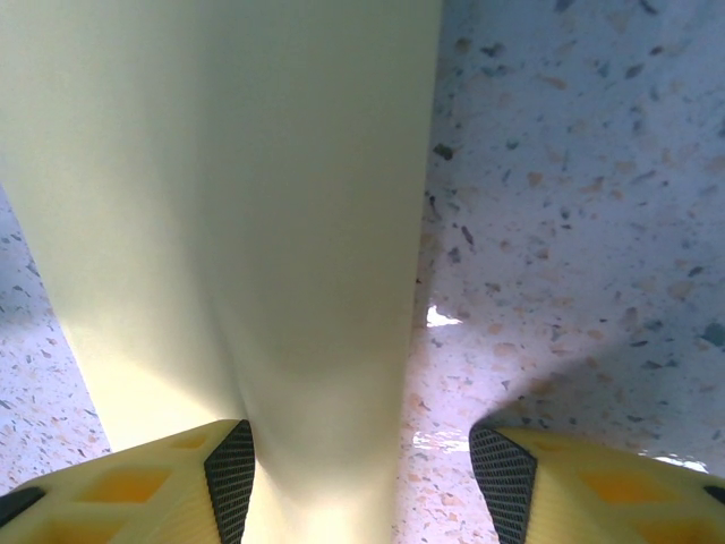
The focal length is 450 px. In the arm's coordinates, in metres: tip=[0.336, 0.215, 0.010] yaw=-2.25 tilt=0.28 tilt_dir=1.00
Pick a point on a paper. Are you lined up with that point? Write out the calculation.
Paper: pixel (227, 204)
Going straight down, the gripper lands at: (376, 426)
Error right in the picture ~ -0.027 m
Error up in the picture ~ 0.049 m
Picture right, in the arm's axes = (cos(yaw), sin(yaw)) = (cos(-2.25), sin(-2.25)) = (-0.628, -0.778)
Picture up, in the arm's axes = (-sin(yaw), cos(yaw)) = (0.778, -0.628)
Move = error right * picture right + error up * picture up = -0.027 * (-0.628, -0.778) + 0.049 * (0.778, -0.628) = (0.055, -0.010) m
Goal = tip + move = (0.336, 0.215) + (0.055, -0.010) = (0.391, 0.205) m
Distance to move = sqrt(0.055**2 + (-0.010)**2) = 0.056 m
Lined up (within 0.02 m)? 0.056 >= 0.02, so no
